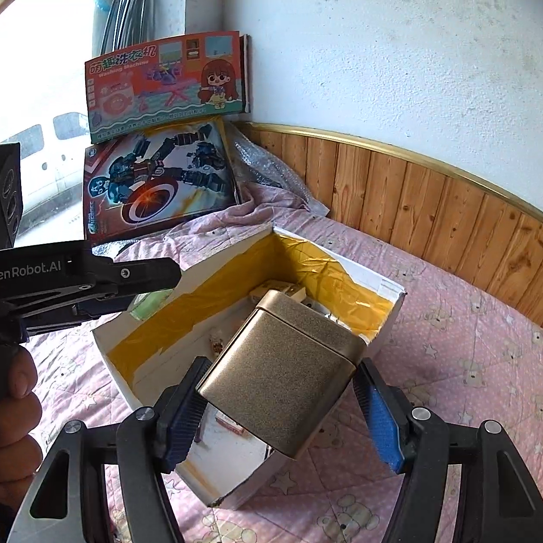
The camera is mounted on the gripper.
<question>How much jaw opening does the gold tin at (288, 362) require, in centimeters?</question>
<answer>It's about 4.3 centimeters across.</answer>
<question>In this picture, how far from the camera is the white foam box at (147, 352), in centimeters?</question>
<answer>Roughly 31.8 centimeters from the viewpoint.</answer>
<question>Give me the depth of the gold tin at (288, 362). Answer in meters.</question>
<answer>Its depth is about 0.090 meters.</answer>
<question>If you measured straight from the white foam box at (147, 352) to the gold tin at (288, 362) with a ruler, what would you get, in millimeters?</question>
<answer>Approximately 298 millimeters.</answer>
